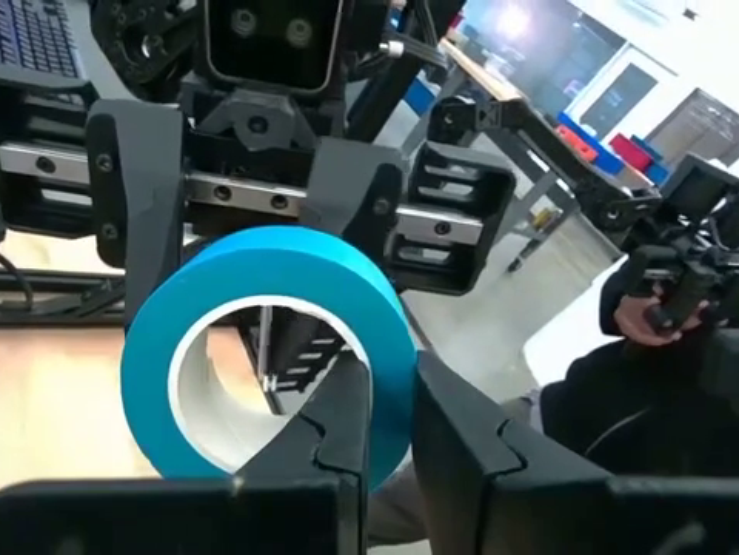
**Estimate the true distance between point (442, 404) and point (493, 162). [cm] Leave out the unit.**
12.9

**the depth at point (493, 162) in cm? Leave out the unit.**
18.7

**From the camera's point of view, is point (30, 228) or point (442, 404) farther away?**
point (30, 228)

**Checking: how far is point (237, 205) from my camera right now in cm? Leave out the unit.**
18.0

